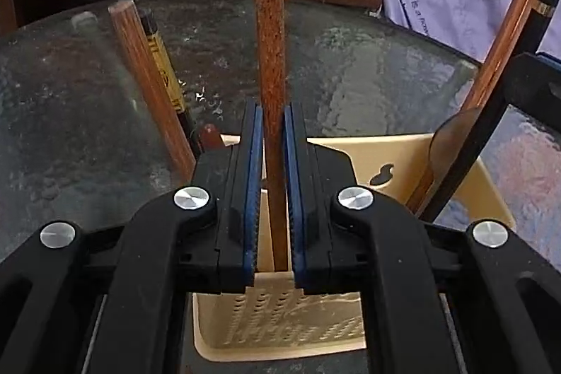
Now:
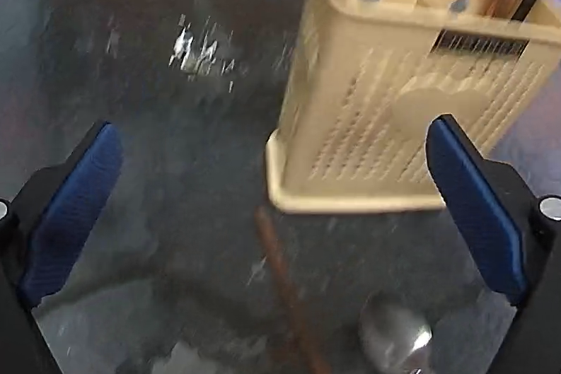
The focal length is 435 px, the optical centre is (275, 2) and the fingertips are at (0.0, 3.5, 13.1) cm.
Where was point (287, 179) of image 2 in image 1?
[210, 343]
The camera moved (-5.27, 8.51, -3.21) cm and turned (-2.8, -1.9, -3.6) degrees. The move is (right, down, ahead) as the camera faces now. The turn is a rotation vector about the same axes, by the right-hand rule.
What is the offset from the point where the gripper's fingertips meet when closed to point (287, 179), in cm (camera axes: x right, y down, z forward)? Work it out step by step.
Same point in image 1: (210, 343)
Lens distortion: too large to triangulate
Estimated depth ≈ 24.1 cm
Right of the camera ≈ 0.7 cm
Down from the camera ≈ 10.4 cm
Offset = (right, down, depth) − fingertips = (0.7, 10.4, 24.1) − (0.0, 3.5, 13.1) = (0.7, 6.9, 11.0) cm
Is that point where the fingertips would close? no
